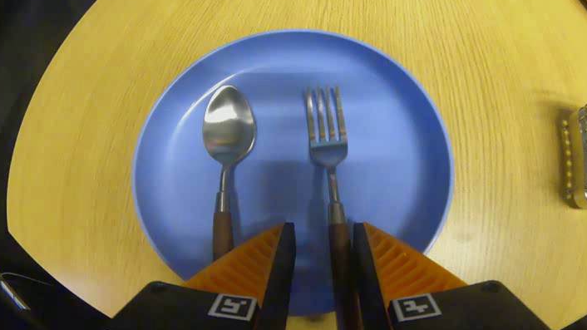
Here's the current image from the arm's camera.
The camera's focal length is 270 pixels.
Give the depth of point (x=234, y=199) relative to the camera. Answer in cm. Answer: 17.4 cm from the camera.
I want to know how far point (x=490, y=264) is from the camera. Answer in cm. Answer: Looks like 14.1 cm.
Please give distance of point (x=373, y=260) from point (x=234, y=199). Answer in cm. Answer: Close to 9.9 cm.
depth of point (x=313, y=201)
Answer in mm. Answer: Its depth is about 166 mm.
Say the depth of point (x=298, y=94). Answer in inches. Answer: I'd say 7.3 in.
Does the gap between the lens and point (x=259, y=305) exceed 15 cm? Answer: nope
